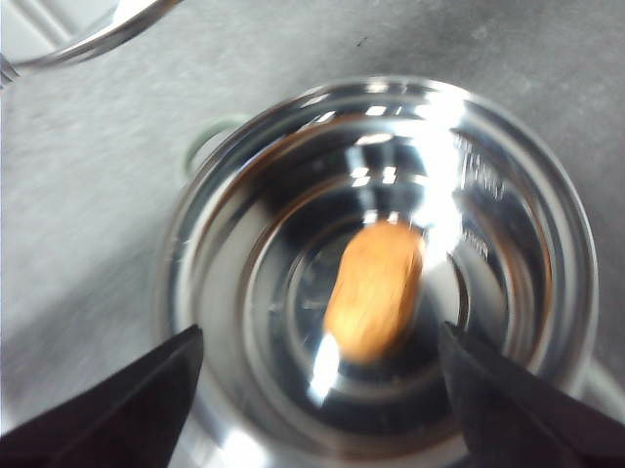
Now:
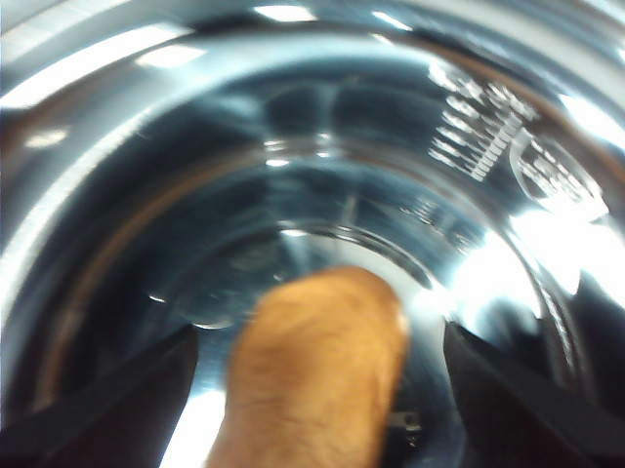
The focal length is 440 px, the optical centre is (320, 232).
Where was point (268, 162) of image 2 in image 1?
[363, 183]
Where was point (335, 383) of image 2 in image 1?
[394, 255]
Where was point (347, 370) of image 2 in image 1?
[399, 251]
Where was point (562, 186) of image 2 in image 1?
[494, 183]
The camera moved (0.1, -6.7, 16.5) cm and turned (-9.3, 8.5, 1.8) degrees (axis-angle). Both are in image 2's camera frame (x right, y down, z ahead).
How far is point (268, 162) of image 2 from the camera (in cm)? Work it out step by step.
Match in image 1: (363, 183)
Lens distortion: small
Without the rotation = (363, 183) rotated by (9.3, -8.5, -1.8) degrees = (295, 109)
Parallax in y = 109 − 162 = -53 px
Pixels from centre = 109 − 232 = -123 px
Depth = (focal length × move down − pixels from centre × move ahead) / parallax = (440 × (-6.7) − (-123) × 16.5) / (-53) = (-2948 − (-2029.5)) / (-53) = -918.5 / (-53) = 17.3 cm
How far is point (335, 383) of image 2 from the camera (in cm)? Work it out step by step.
Match in image 1: (394, 255)
Lens distortion: small
Without the rotation = (394, 255) rotated by (9.3, -8.5, -1.8) degrees = (328, 182)
Parallax in y = 182 − 383 = -201 px
Pixels from centre = 182 − 232 = -50 px
Depth = (focal length × move down − pixels from centre × move ahead) / parallax = (440 × (-6.7) − (-50) × 16.5) / (-201) = (-2948 − (-825)) / (-201) = -2123 / (-201) = 10.6 cm
